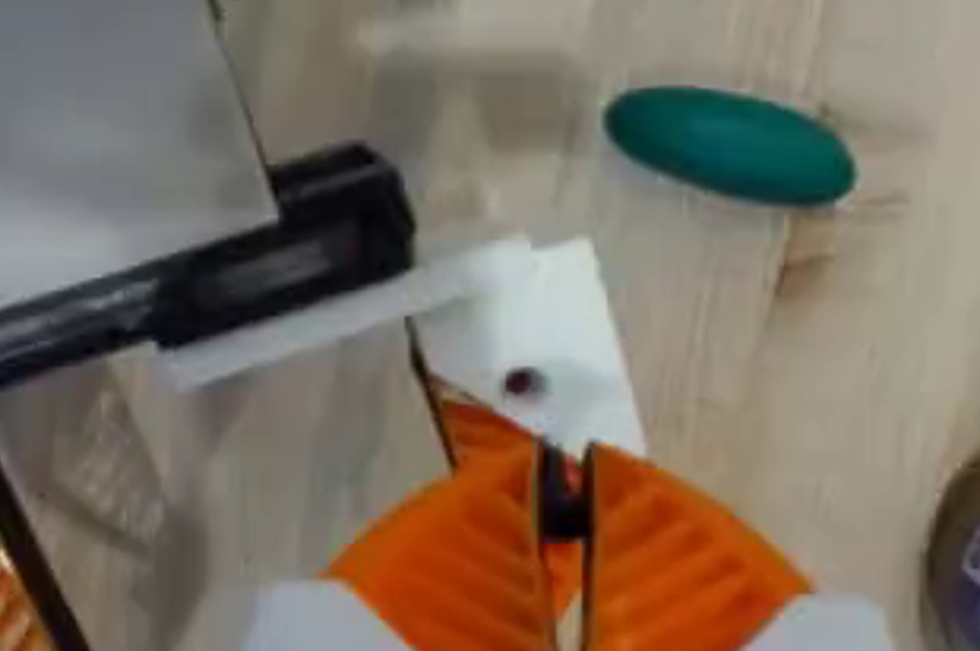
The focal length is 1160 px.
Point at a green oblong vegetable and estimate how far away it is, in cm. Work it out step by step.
Location: (725, 140)
Edge pixels: (609, 108), (855, 179)
Size in pixels = sqrt((855 - 609)**2 + (179 - 108)**2) = 256 px
Real size ~ 8.9 cm
Distance from the camera = focal length * real size / size in pixels = 1160 * 8.9 / 256 = 40.3 cm
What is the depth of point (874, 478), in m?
0.47
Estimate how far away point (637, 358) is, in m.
0.43
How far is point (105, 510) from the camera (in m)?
0.41
